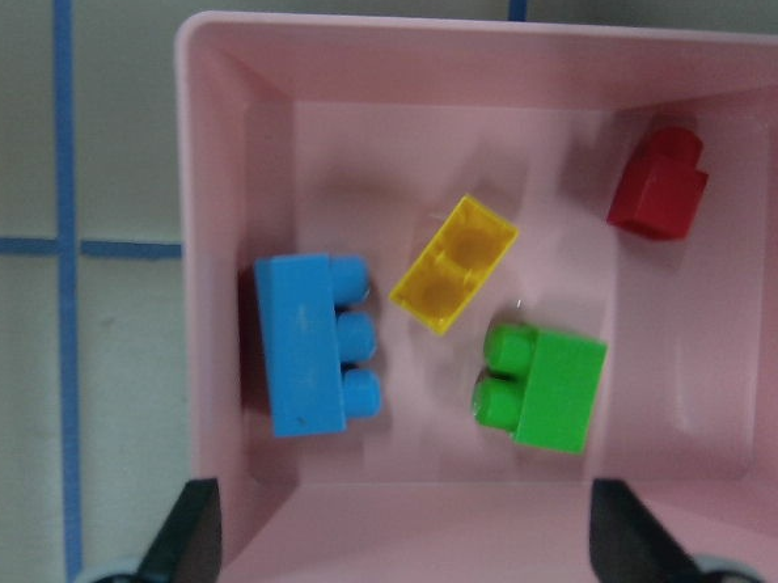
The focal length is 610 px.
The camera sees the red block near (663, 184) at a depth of 0.36 m.
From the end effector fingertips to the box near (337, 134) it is 0.27 m.
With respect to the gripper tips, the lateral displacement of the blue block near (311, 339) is 0.04 m left.
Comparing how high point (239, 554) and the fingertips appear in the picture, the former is lower.
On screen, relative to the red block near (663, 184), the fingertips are lower.
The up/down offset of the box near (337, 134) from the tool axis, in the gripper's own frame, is 0.12 m up.
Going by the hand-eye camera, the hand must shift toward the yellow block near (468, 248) up.
